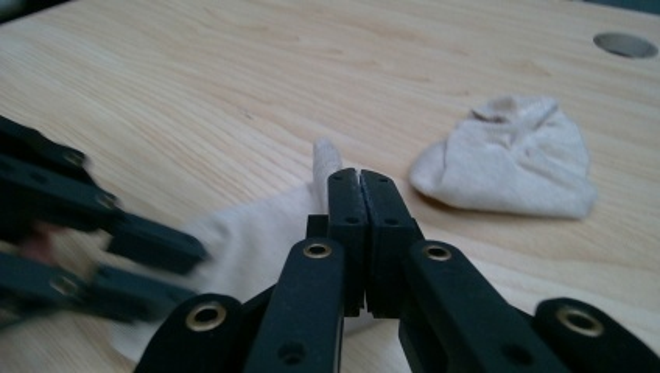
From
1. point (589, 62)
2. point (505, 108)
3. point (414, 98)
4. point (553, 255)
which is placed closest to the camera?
point (553, 255)

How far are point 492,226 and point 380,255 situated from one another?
0.125 m

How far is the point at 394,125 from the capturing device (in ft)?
0.773

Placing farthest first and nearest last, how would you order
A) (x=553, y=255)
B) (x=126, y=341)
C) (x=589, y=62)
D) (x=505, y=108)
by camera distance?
(x=589, y=62)
(x=505, y=108)
(x=553, y=255)
(x=126, y=341)

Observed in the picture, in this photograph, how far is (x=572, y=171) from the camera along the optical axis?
197mm

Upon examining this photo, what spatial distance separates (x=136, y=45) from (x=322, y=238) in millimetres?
345

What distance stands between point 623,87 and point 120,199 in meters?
0.365

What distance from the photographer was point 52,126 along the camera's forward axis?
24.6 cm

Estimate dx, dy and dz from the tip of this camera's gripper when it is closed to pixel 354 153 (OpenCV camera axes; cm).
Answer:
(0.7, -2.8, 10.5)

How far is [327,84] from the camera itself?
271mm

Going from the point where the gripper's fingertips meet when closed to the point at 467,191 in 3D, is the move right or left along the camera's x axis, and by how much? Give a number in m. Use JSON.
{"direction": "right", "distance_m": 0.060}

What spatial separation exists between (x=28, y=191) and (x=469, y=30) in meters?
0.356

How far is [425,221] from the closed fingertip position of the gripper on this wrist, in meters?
0.082

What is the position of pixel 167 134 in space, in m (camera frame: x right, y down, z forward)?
(-0.113, -0.036, 0.236)

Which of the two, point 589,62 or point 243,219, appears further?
point 589,62

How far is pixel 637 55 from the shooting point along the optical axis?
0.955 feet

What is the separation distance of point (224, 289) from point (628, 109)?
11.61 inches

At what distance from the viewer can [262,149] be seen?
222 mm

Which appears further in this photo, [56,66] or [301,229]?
[56,66]

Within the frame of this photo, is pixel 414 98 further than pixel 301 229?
Yes

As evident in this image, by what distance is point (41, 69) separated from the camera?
11.88 inches

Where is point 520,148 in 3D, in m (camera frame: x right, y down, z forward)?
(0.113, -0.022, 0.199)

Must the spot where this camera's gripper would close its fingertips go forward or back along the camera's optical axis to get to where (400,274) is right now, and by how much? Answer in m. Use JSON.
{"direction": "back", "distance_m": 0.035}

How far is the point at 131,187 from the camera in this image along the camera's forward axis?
20.4 centimetres

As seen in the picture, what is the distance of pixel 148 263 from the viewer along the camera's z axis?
14.2cm

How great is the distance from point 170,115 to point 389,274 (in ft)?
0.750

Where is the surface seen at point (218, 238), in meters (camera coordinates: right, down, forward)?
(-0.056, 0.027, 0.171)
